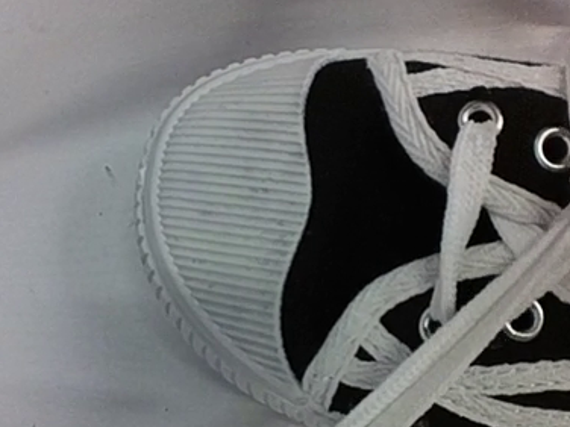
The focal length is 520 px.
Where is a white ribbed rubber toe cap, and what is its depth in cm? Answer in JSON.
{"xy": [225, 183], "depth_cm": 11.1}
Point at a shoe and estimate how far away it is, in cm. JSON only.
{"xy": [382, 233], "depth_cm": 9.9}
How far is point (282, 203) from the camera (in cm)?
10.7
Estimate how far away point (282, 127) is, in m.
0.107
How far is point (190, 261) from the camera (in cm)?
11.3
